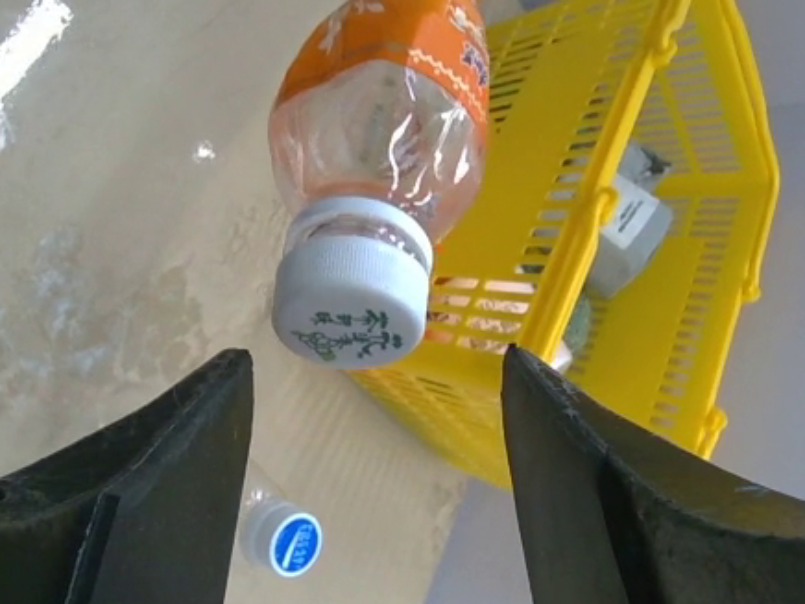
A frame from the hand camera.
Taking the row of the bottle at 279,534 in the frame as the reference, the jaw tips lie above it.
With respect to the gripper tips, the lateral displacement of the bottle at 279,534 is 4.5 cm to the left.
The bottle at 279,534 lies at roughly 32.8 cm from the camera.
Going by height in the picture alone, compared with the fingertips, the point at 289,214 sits higher.
